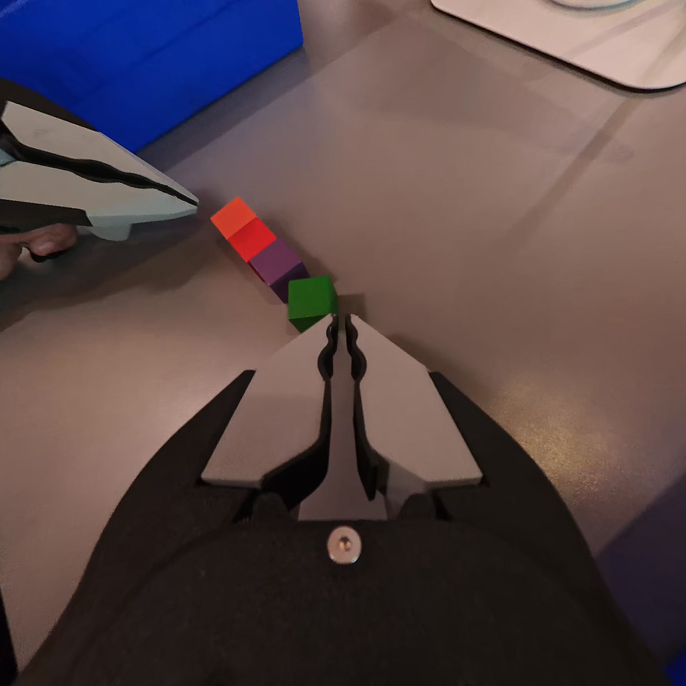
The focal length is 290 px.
When pixel (174, 468) and pixel (199, 205) are compared by distance to the camera, the closer is pixel (174, 468).
The distance between the lens and pixel (396, 61) is 25 cm.
In terms of distance to the camera, between pixel (25, 168) and pixel (499, 156) the larger belongs to pixel (499, 156).
From the lens, pixel (179, 332) is about 21 cm away.
Relative to the camera, pixel (140, 445) sits at a depth of 19 cm.
